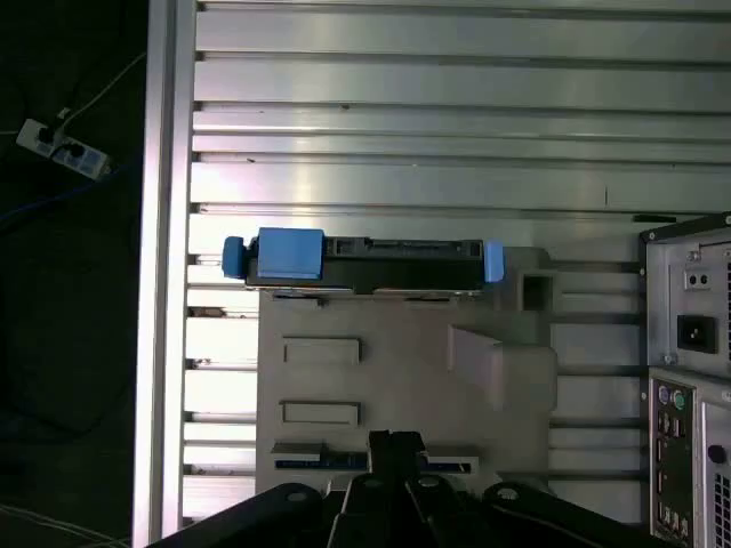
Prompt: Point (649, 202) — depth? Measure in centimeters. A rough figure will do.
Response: About 35 cm.

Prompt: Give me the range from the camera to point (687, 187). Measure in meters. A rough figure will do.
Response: About 0.35 m.

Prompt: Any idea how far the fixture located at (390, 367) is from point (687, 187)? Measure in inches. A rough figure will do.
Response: About 11 in.

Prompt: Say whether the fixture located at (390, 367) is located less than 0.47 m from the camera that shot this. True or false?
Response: True.

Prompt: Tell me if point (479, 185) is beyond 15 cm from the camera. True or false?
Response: True.

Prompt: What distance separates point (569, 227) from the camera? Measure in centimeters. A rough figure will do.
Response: About 35 cm.

